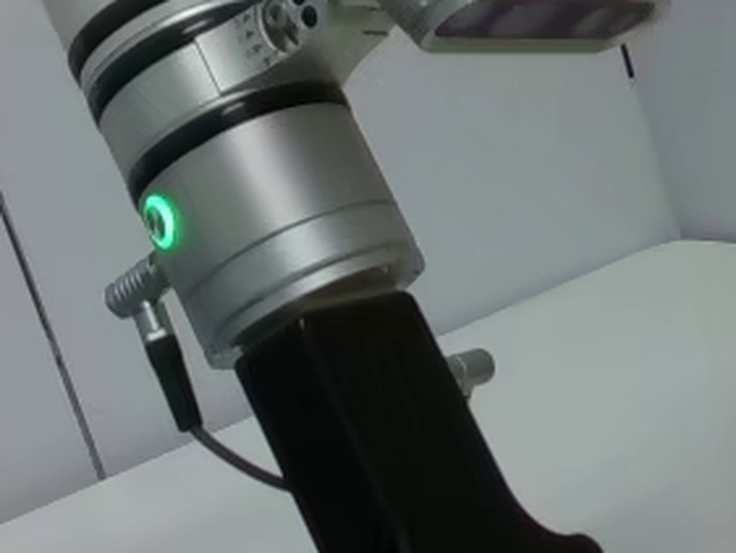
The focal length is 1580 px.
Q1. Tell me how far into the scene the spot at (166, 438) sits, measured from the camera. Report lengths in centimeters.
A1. 94.5 centimeters

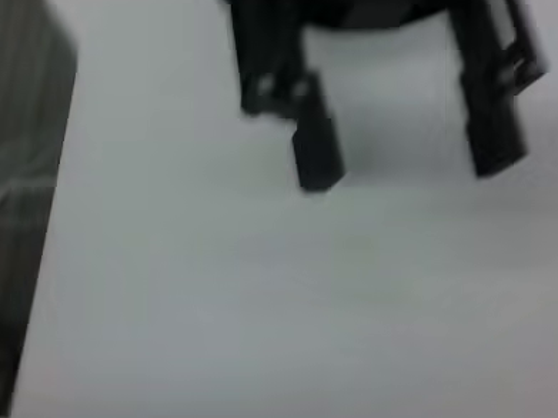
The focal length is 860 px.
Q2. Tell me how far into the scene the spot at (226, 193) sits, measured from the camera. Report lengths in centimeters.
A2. 34.7 centimeters

